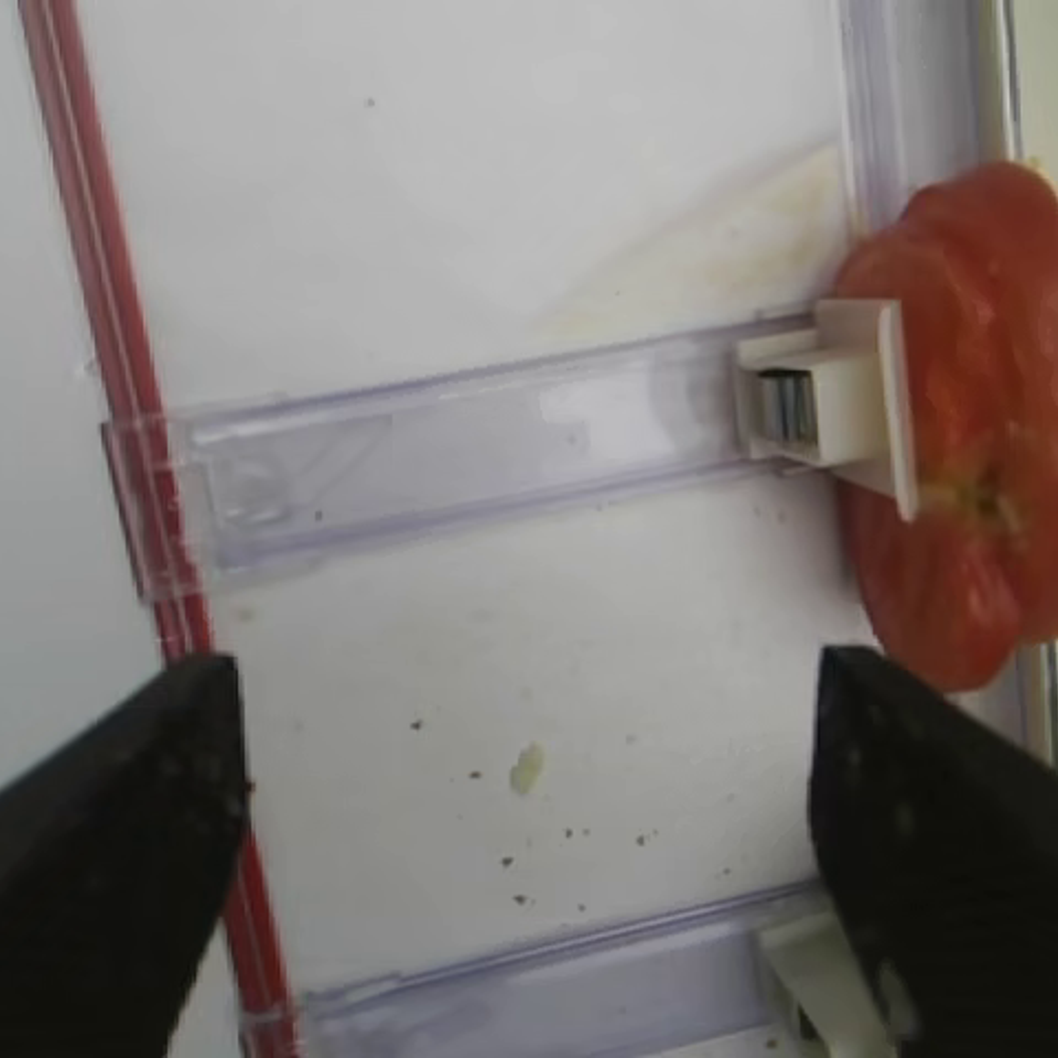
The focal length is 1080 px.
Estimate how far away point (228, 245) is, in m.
0.22
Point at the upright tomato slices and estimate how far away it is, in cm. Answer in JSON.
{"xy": [984, 430], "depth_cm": 19.1}
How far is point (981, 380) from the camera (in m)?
0.19
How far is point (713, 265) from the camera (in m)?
0.24
